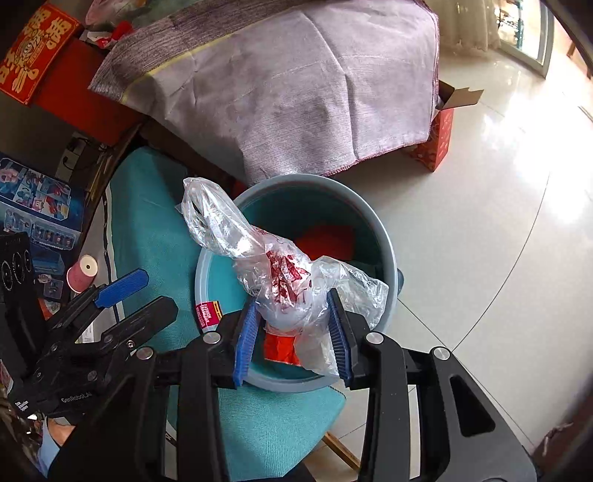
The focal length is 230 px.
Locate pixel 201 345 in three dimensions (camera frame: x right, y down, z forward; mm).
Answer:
(-33, 38, 71)

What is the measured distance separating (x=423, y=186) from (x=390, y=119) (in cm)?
37.2

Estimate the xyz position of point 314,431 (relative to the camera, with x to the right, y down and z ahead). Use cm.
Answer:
(2.5, 22.8, 19.8)

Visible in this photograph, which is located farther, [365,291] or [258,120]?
[258,120]

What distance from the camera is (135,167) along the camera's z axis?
1.366 ft

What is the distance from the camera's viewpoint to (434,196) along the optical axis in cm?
56.1

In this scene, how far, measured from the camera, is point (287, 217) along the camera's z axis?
31.7cm

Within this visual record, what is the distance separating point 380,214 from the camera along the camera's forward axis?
621 mm

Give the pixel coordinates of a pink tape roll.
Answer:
[83,273]

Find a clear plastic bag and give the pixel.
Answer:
[267, 267]

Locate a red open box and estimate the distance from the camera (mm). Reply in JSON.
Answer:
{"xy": [441, 137], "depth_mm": 443}

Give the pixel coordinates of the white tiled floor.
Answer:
(500, 223)

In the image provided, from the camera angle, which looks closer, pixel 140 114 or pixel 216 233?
pixel 216 233

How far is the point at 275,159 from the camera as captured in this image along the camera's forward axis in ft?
0.864

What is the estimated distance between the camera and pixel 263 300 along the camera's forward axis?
106mm

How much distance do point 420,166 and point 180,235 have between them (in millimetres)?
667

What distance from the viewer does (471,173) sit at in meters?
0.516

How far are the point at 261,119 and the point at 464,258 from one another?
1.914 ft

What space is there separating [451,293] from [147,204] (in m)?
0.720

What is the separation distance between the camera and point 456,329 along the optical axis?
0.445 metres

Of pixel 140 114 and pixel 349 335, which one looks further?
pixel 140 114
